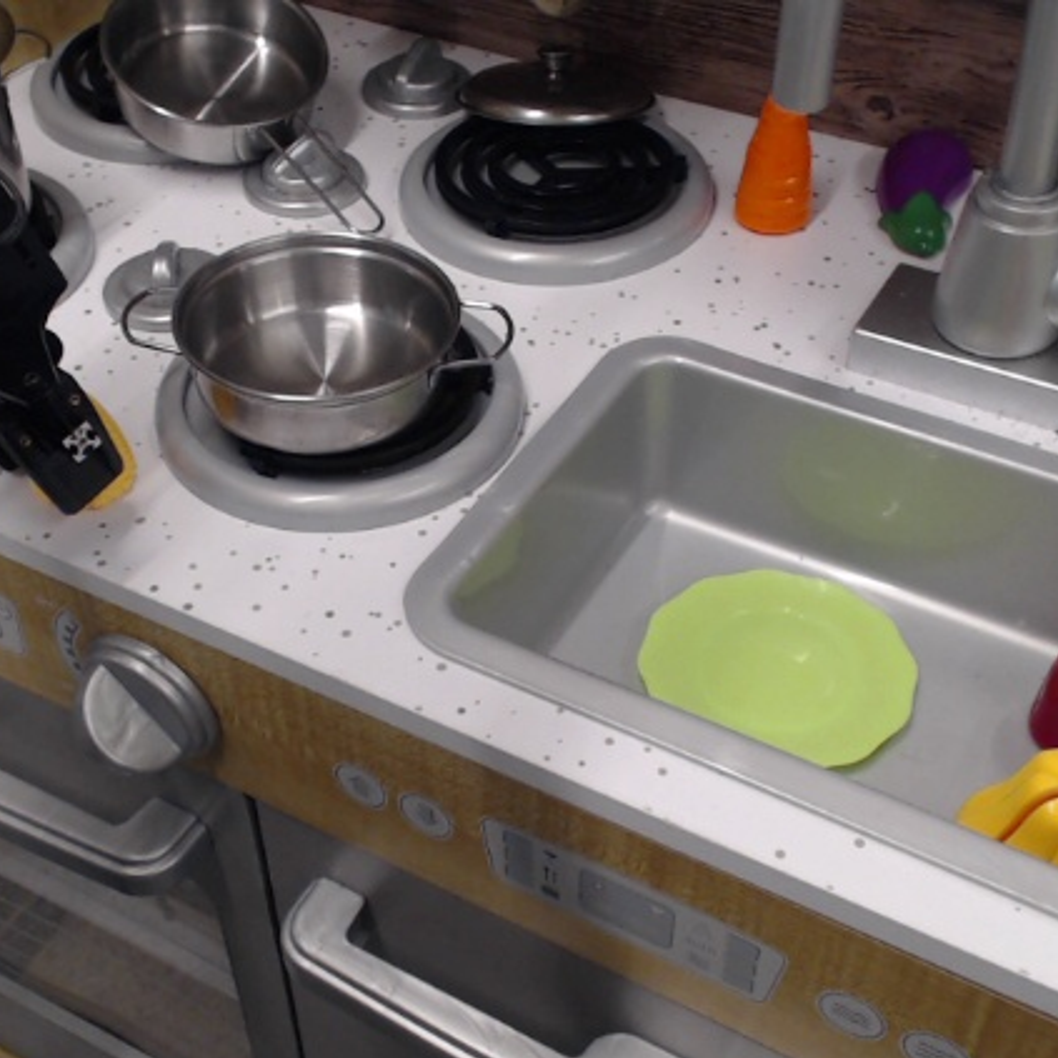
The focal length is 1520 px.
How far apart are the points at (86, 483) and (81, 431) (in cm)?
4.0
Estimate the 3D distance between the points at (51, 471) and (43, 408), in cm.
2.2
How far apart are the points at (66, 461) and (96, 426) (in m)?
0.015
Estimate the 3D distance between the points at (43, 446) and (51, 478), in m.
0.013
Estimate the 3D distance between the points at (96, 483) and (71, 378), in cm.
4.3
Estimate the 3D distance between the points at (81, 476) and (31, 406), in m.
0.039
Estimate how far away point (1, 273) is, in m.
0.464
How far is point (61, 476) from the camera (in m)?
0.483
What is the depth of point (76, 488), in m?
0.501
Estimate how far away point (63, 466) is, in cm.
48.2
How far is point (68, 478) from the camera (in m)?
0.497
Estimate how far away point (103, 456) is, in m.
0.503
